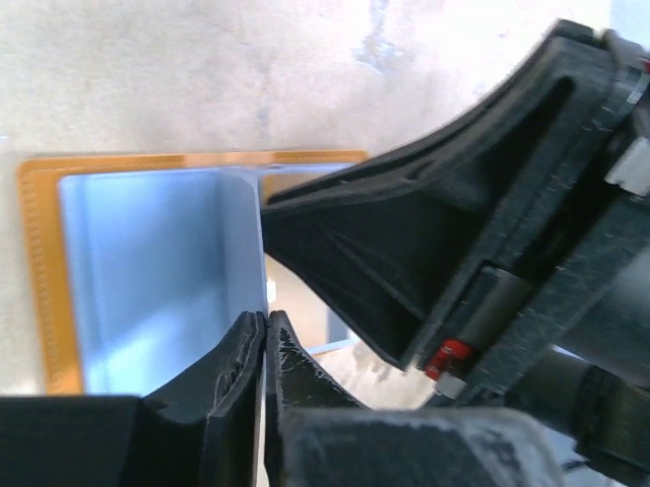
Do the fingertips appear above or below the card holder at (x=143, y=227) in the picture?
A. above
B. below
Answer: B
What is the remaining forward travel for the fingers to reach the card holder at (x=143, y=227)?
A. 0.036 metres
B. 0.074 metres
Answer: A
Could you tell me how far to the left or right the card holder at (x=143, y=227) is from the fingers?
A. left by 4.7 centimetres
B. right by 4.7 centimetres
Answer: A
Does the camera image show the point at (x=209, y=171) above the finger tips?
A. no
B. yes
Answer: B
